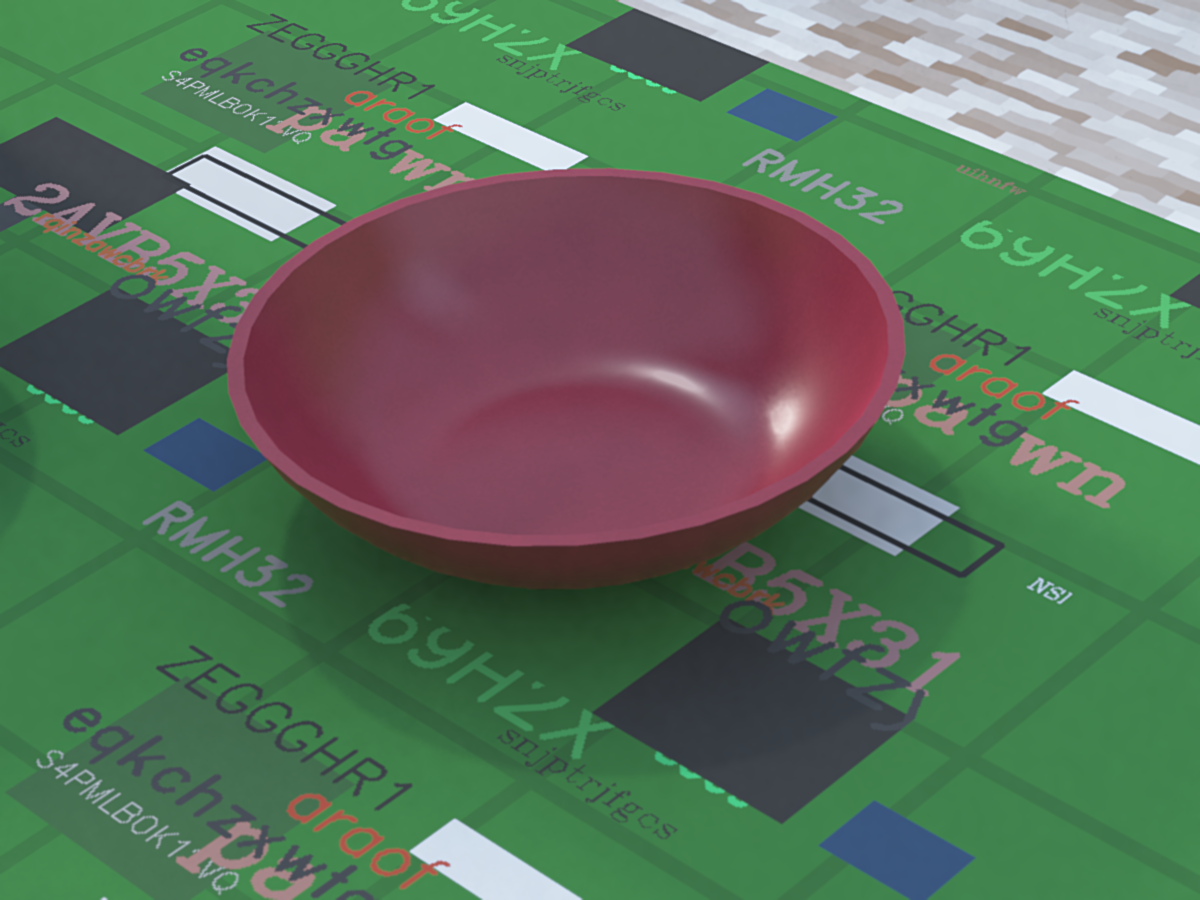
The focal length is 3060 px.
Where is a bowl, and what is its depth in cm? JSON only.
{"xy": [567, 372], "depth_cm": 60.3}
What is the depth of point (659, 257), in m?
0.608
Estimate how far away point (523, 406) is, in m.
0.594
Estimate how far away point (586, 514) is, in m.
0.565
